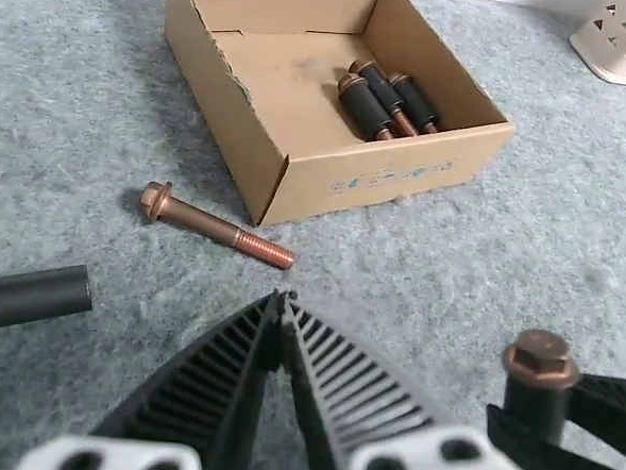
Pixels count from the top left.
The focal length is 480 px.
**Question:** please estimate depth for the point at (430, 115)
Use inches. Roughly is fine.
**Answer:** The camera is 12in from the point at (430, 115).

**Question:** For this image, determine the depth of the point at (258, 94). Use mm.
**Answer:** Somewhere near 289mm.

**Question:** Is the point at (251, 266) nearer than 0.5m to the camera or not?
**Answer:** yes

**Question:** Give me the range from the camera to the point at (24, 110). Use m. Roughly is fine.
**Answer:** It's about 0.23m away.

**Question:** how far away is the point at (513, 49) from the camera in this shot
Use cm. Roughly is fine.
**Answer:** Close to 44cm.

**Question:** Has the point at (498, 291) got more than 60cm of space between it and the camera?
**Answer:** no

